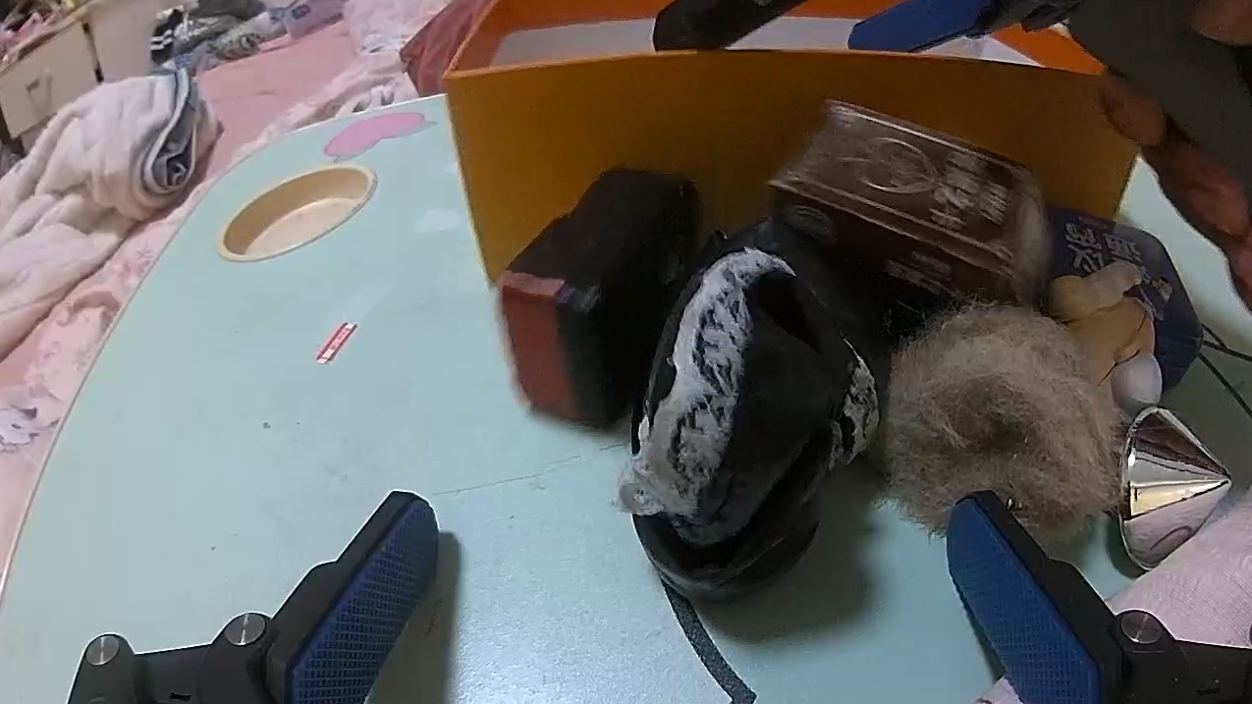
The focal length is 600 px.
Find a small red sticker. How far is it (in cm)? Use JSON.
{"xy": [336, 341], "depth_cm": 15.8}
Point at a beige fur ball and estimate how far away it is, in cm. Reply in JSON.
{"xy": [999, 414], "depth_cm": 9.6}
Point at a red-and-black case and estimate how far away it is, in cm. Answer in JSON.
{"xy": [596, 295], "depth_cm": 11.7}
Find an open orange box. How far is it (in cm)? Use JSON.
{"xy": [773, 118], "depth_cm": 15.6}
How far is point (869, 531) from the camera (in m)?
0.115
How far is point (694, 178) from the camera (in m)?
0.165
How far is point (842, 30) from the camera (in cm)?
25.8
